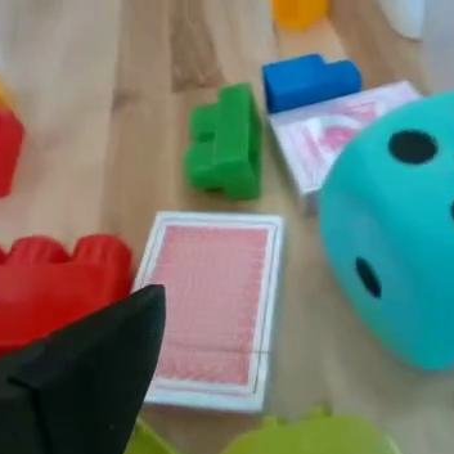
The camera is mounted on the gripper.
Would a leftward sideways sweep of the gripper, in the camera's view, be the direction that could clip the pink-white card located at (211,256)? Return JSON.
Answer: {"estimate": "yes"}
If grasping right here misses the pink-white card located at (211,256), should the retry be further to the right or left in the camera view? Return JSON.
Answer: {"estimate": "left"}
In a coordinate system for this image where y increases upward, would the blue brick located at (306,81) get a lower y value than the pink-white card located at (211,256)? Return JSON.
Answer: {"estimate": "no"}
